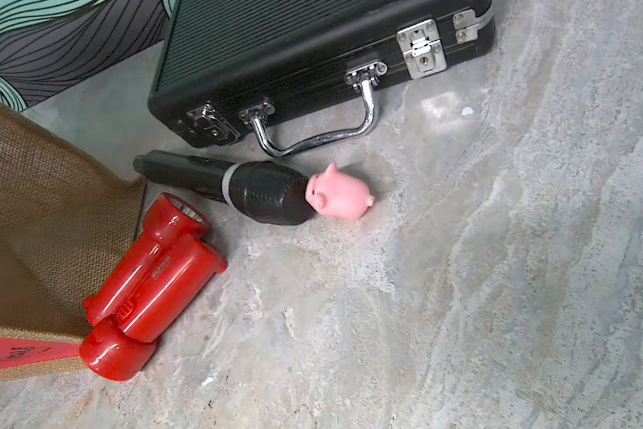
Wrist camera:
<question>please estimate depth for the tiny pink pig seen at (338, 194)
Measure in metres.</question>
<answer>0.272 metres.</answer>
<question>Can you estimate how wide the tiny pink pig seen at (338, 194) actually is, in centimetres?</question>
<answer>4.1 centimetres.</answer>
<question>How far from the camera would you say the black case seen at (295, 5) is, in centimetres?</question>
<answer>30.7 centimetres.</answer>
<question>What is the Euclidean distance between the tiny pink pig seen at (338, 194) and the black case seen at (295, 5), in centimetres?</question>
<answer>15.5 centimetres.</answer>
